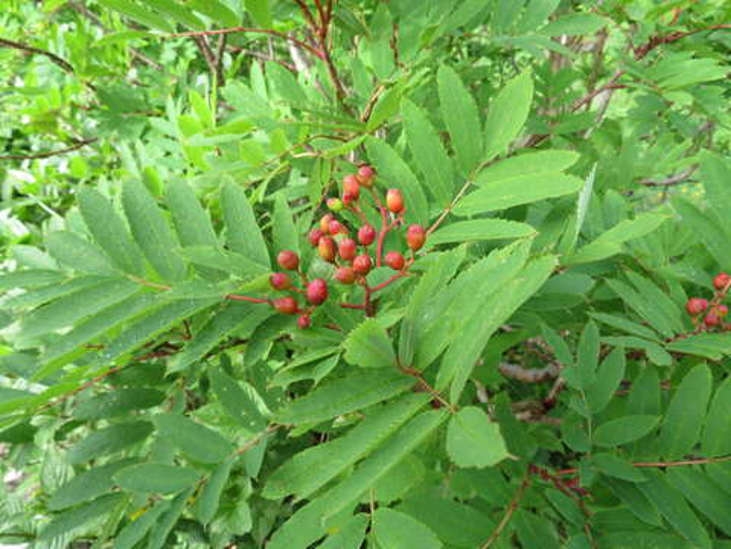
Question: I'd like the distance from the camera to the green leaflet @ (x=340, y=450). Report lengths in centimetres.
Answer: The green leaflet @ (x=340, y=450) sits 18.9 centimetres from the camera.

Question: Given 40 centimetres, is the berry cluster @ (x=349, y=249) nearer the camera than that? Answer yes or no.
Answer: Yes

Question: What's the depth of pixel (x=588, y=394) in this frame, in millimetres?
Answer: Pixel (x=588, y=394) is at a depth of 279 millimetres.

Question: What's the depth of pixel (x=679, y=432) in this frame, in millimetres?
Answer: Pixel (x=679, y=432) lies at roughly 257 millimetres from the camera.

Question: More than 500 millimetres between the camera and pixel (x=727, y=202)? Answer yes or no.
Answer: No

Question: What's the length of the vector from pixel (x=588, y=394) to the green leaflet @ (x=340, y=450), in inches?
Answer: Going straight from pixel (x=588, y=394) to the green leaflet @ (x=340, y=450) covers 5.4 inches.

